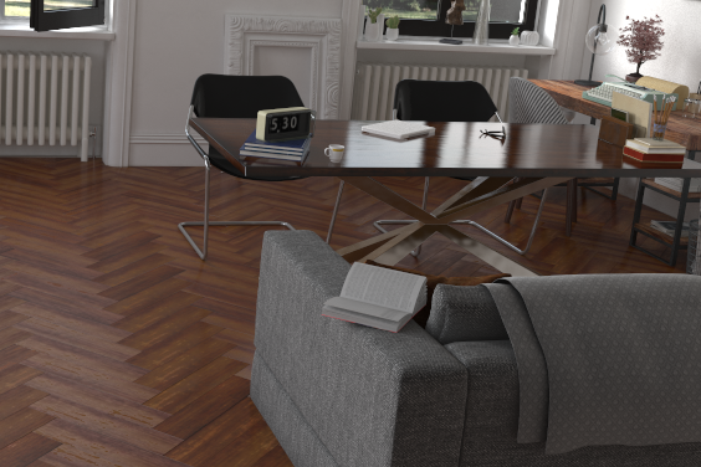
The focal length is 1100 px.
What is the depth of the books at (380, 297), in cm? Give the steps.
Opposite edges: (322, 314), (425, 278)
Real size ≈ 31.7 cm
Size in the image = sqrt((425 - 322)^2 + (314 - 278)^2) = 109 px
Depth = focal length * real size / size in the image = 1100 * 31.7 / 109 = 319.9 cm
